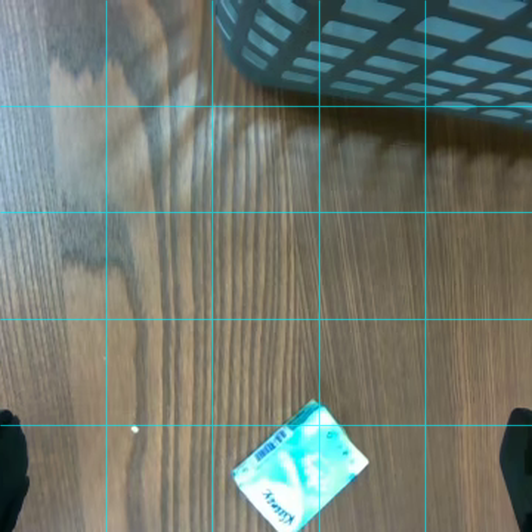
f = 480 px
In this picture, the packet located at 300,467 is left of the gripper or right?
right
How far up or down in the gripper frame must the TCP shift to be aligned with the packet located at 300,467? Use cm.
17.8cm down
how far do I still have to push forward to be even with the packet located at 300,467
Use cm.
approximately 14.8cm
